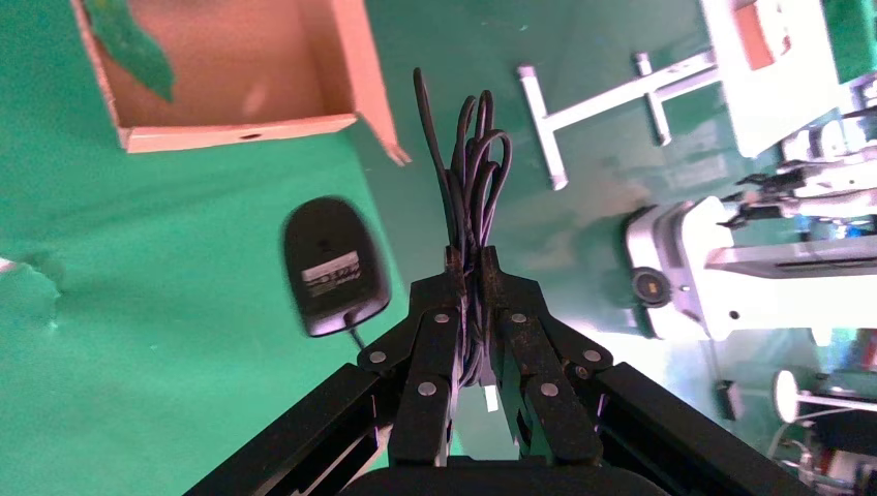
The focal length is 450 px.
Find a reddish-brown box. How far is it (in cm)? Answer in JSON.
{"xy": [238, 62], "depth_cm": 37.1}
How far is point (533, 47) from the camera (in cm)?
58.3
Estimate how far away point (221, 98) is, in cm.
36.1
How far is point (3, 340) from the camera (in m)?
0.281
